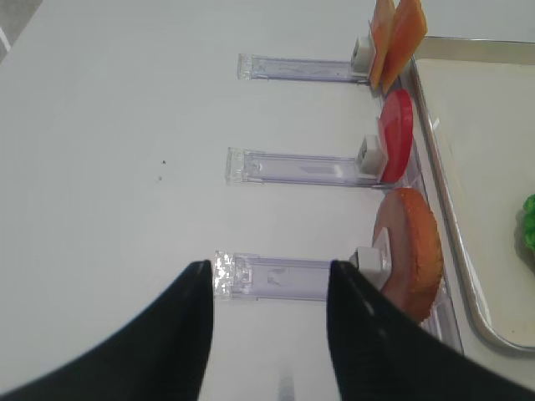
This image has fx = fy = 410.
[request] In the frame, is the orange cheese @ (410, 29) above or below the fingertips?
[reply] The orange cheese @ (410, 29) appears above the fingertips in the frame.
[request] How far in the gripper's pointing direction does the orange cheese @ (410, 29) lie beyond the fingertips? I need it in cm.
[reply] 31.6 cm along the approach axis.
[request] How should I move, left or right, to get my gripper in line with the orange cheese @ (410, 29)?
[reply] Confirmed: right.
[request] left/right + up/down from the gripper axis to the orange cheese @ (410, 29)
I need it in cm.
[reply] It's 13.7 cm right and 6.3 cm up.
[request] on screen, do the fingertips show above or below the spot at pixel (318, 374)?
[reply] In the 2D image, the fingertips are above the spot at pixel (318, 374).
